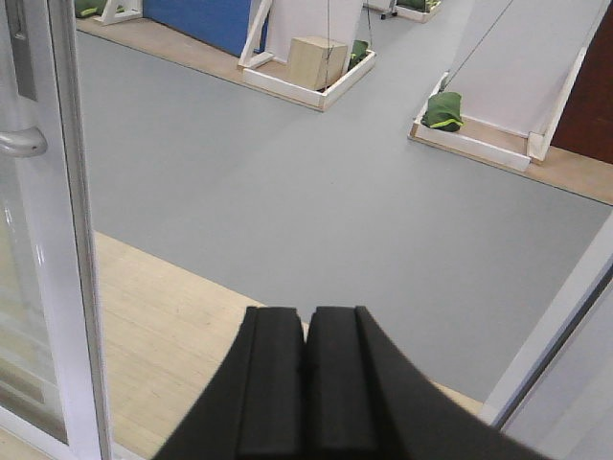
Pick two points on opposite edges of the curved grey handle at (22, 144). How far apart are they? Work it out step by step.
Real span ≈ 2.7 cm
Endpoints: (21, 131), (24, 156)
Apparent span = √((24 - 21)² + (156 - 131)²) = 25 px
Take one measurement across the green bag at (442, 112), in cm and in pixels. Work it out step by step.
Real span ≈ 18.1 cm
Endpoints: (426, 112), (460, 112)
Apparent span = 460 - 426 = 34 px
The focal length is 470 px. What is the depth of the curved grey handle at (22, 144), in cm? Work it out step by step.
Depth = focal length × real span / apparent span = 470 × 2.7 / 25 = 50.8 cm
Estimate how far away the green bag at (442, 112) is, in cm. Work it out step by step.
Depth = focal length × real span / apparent span = 470 × 18.1 / 34 = 250.2 cm
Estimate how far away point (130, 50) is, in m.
2.97
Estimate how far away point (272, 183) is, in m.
1.97
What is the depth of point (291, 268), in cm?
156.4
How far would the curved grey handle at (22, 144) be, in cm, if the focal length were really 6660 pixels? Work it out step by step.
Depth = focal length × real span / apparent span = 6660 × 2.7 / 25 = 719.3 cm
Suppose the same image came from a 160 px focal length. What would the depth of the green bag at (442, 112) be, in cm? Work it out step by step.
Depth = focal length × real span / apparent span = 160 × 18.1 / 34 = 85.2 cm
